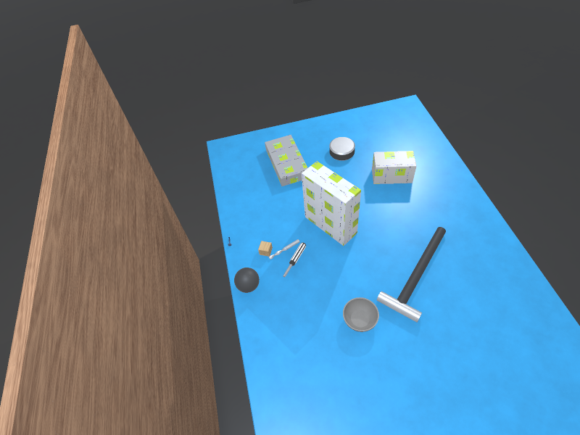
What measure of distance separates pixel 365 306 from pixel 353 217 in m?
0.233

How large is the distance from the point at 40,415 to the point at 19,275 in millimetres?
1882

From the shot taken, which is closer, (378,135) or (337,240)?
(337,240)

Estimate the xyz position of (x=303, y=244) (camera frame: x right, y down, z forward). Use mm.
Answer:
(38, 77, 1145)

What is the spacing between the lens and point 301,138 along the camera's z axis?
143.1 cm

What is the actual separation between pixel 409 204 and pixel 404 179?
0.280 feet

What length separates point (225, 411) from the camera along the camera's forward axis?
5.311ft

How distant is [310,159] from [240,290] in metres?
0.532

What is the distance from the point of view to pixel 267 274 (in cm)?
111.6

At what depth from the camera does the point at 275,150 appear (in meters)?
1.348

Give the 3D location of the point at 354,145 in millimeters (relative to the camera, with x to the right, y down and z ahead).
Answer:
(216, -240, 1342)

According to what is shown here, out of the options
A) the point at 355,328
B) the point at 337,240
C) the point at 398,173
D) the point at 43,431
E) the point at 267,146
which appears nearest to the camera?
the point at 43,431

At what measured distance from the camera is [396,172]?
4.040ft

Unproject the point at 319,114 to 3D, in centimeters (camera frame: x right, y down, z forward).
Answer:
(19.3, -67.8, 265.1)

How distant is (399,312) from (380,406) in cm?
22.5

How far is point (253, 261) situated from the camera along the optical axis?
3.756ft

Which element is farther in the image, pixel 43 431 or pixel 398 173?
pixel 398 173

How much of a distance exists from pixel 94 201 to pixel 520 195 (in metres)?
2.064

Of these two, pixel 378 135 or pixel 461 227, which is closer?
pixel 461 227

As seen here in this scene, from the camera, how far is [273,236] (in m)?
1.189

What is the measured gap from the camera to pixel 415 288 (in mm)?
1056

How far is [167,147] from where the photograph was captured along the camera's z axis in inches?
101.52

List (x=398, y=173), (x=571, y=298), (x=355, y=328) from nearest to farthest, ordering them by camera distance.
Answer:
1. (x=355, y=328)
2. (x=398, y=173)
3. (x=571, y=298)
